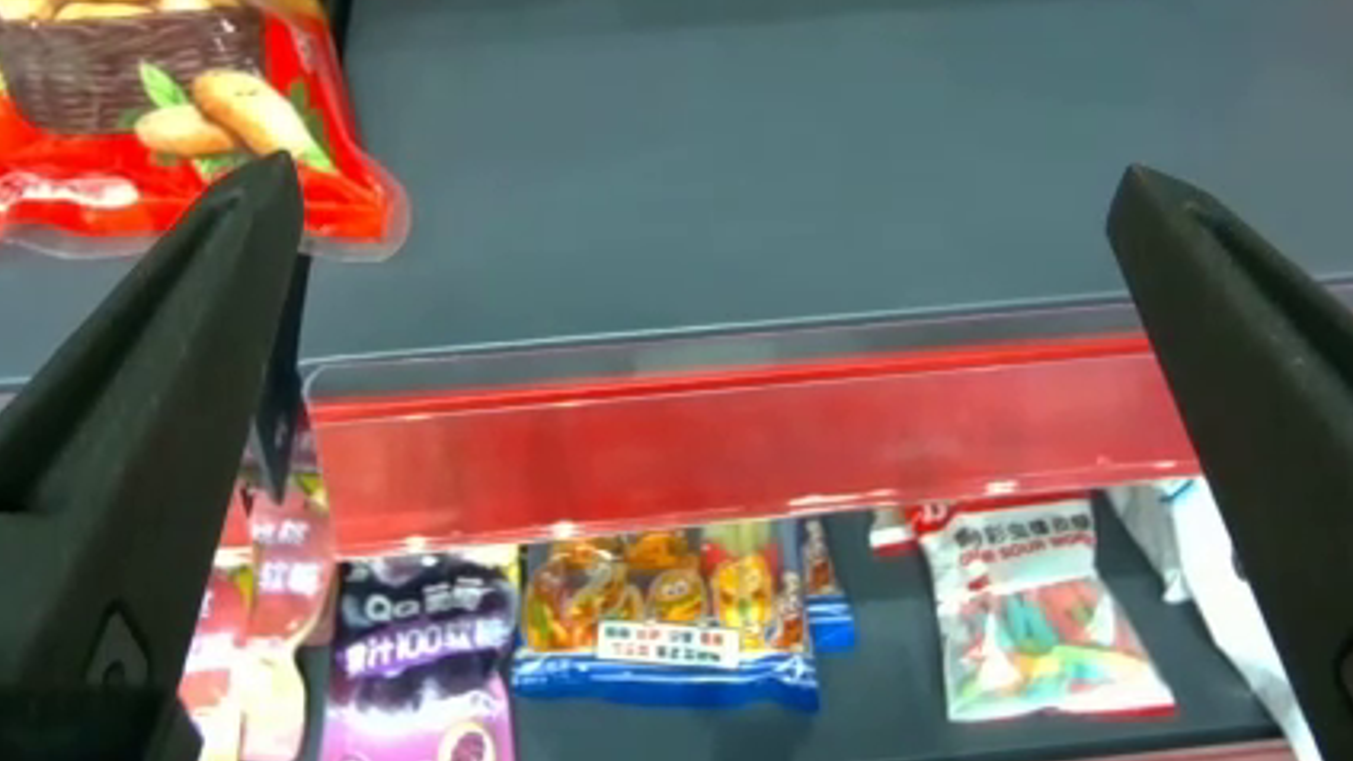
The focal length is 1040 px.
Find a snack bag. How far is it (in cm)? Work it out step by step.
Location: (660, 609)
Opposite edges: (526, 615), (804, 615)
Size in the image = 804 - 526 = 278 px
Actual size ≈ 14.6 cm
Depth = focal length * actual size / size in the image = 1040 * 14.6 / 278 = 54.6 cm
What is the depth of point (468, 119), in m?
0.29
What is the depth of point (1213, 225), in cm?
11.1
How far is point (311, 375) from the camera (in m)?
0.23
